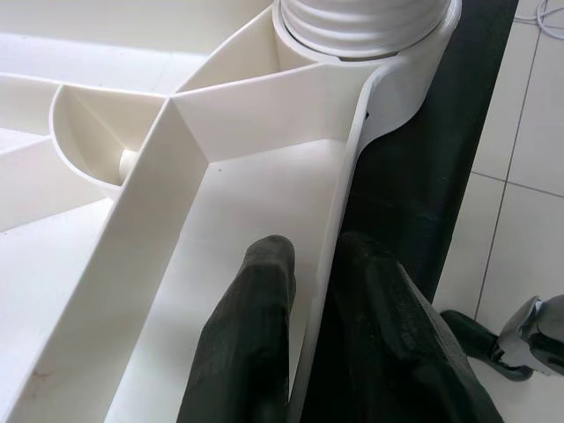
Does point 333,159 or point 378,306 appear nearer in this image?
point 378,306

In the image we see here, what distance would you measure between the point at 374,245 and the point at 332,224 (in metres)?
0.011

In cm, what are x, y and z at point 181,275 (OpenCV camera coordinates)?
(-4.0, 2.4, 13.8)

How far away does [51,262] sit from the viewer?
0.152m

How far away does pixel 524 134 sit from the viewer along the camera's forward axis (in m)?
0.913

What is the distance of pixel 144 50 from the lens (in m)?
0.212

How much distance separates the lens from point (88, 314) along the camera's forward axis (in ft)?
0.353

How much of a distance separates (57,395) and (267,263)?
0.073 meters

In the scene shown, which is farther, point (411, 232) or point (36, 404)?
point (411, 232)

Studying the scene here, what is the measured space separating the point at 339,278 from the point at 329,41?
0.247 ft

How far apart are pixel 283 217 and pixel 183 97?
0.058 m

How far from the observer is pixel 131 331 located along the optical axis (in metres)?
0.126

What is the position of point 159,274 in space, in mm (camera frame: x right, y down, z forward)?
(-48, 24, 138)

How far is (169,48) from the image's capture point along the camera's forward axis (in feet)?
0.679

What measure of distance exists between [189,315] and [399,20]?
0.382 ft

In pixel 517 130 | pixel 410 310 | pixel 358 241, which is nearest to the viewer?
pixel 410 310

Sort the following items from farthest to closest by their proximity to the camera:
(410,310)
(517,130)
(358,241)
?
(517,130)
(358,241)
(410,310)

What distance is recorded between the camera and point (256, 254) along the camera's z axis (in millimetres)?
81

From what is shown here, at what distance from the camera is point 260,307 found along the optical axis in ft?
0.214

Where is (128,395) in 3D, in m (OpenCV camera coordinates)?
(-0.052, 0.061, 0.121)

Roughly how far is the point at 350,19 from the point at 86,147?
11.5 cm

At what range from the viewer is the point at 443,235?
5.47 inches
